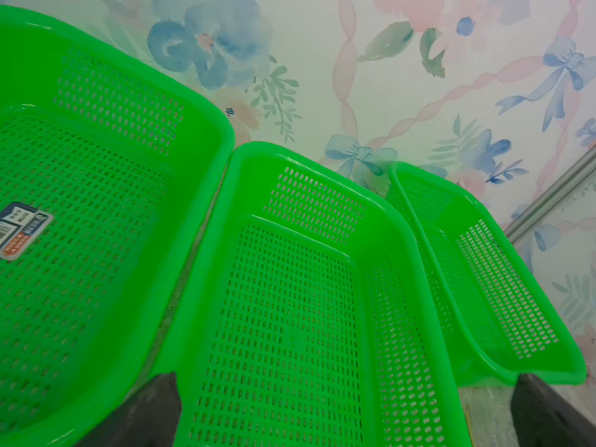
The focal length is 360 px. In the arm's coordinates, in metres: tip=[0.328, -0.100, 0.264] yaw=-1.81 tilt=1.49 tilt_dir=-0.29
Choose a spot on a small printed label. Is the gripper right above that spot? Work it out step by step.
Small printed label: pixel (10, 231)
Going straight down, the gripper lands: below the picture
Offset right in the picture ≈ -0.197 m
Offset up in the picture ≈ 0.188 m
Picture right, in the arm's axes = (cos(yaw), sin(yaw)) = (cos(-1.81), sin(-1.81)) = (-0.237, -0.972)
Picture up, in the arm's axes = (-sin(yaw), cos(yaw)) = (0.972, -0.237)
Move = offset right × picture right + offset up × picture up = -0.197 × (-0.237, -0.972) + 0.188 × (0.972, -0.237) = (0.229, 0.147) m
Target = tip + move = (0.328, -0.100) + (0.229, 0.147) = (0.557, 0.047) m
Length of the move = √(0.229² + 0.147²) = 0.272 m
Lined up (within 0.02 m)? 0.272 ≥ 0.02, so no
